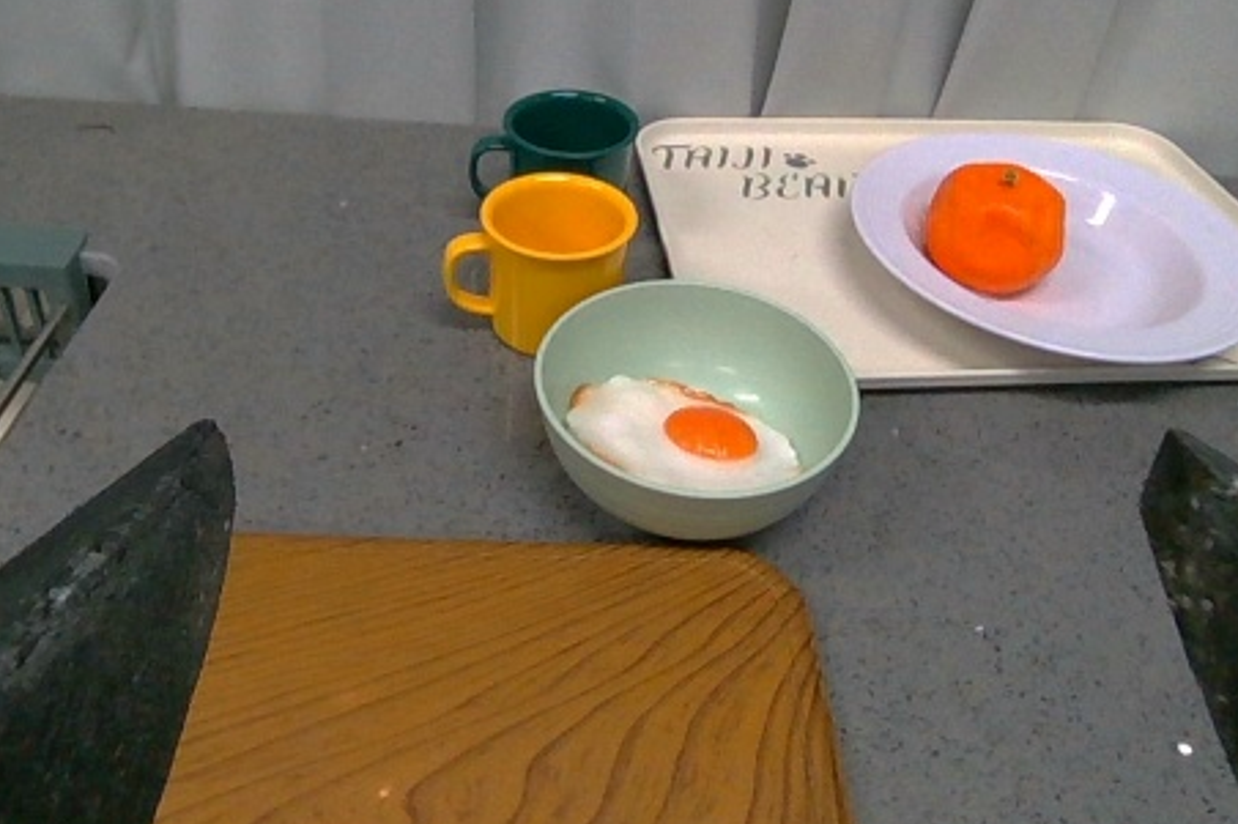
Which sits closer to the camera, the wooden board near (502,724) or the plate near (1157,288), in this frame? The wooden board.
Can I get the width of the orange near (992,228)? About 7 centimetres.
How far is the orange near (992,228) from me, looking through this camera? About 58 centimetres.
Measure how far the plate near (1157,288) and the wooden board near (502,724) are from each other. About 47 centimetres.
